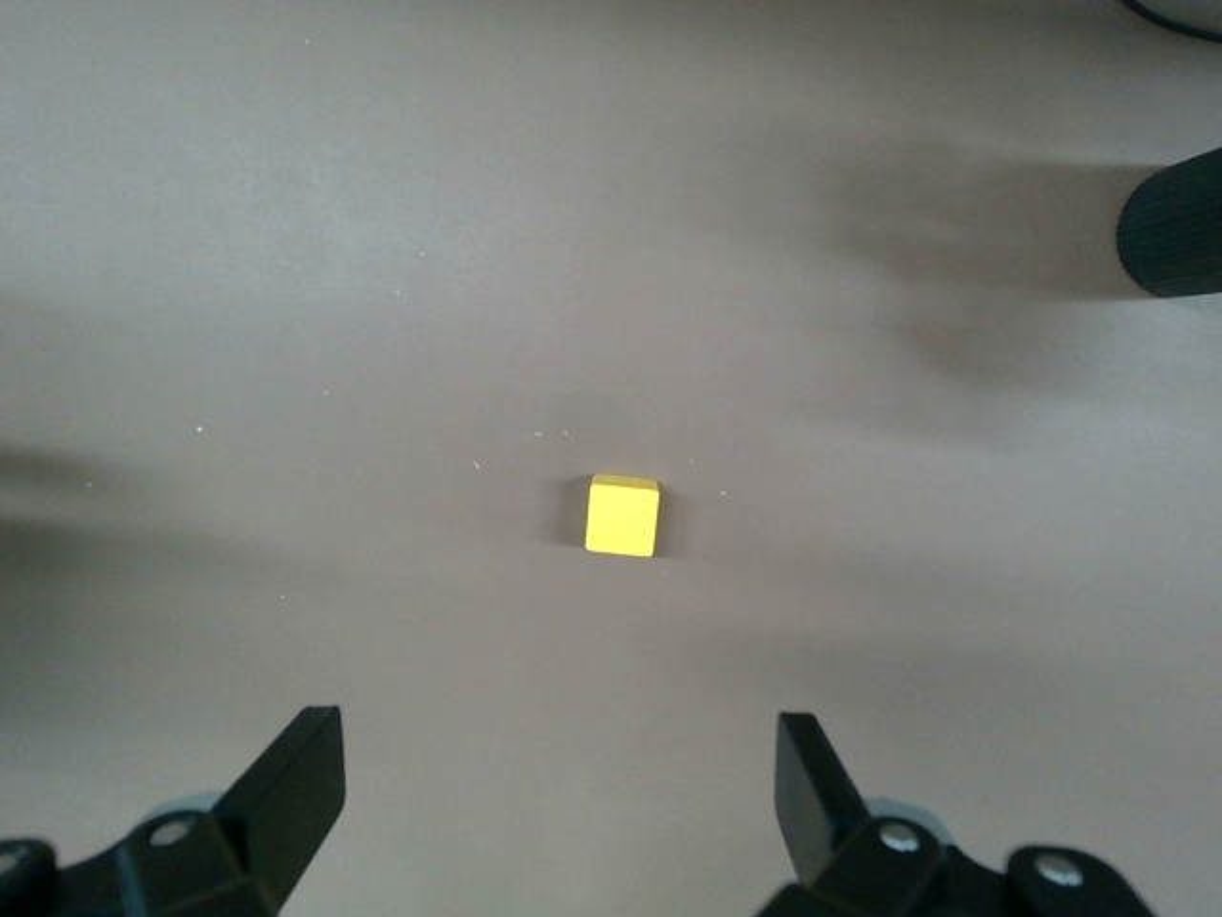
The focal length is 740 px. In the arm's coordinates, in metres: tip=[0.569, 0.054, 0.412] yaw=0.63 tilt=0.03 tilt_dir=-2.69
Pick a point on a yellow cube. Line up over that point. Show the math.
Yellow cube: at (621, 524)
Going straight down, the gripper lands at: (608, 487)
Gap right in the image ≈ 0.009 m
Gap up in the image ≈ -0.028 m
Image right, in the arm's axes = (cos(yaw), sin(yaw)) = (cos(0.63), sin(0.63)) = (0.808, 0.589)
Image up, in the arm's axes = (-sin(yaw), cos(yaw)) = (-0.589, 0.808)
Move = gap right * image right + gap up * image up = 0.009 * (0.808, 0.589) + (-0.028) * (-0.589, 0.808) = (0.024, -0.017) m
New position = tip + move = (0.569, 0.054) + (0.024, -0.017) = (0.593, 0.037) m
Distance to move = sqrt(0.024^2 + (-0.017)^2) = 0.029 m
Already lined up (within 0.02 m)? 0.029 >= 0.02, so no
